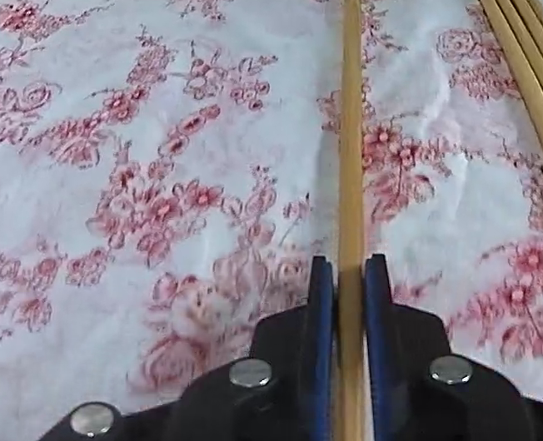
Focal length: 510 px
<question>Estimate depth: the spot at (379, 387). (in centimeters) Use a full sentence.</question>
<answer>Along the camera's viewing axis, the spot at (379, 387) is 7.8 centimeters out.</answer>
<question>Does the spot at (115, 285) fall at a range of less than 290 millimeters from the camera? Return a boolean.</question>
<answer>True</answer>
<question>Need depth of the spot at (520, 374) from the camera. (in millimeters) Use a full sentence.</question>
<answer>The distance between the lens and the spot at (520, 374) is 111 millimeters.</answer>
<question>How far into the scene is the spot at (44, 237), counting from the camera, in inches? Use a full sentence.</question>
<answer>The depth of the spot at (44, 237) is 5.9 inches.</answer>
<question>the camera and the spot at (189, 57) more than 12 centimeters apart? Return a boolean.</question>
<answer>True</answer>
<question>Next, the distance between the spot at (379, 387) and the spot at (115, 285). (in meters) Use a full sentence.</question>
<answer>As the crow flies, the spot at (379, 387) to the spot at (115, 285) is 0.085 meters.</answer>
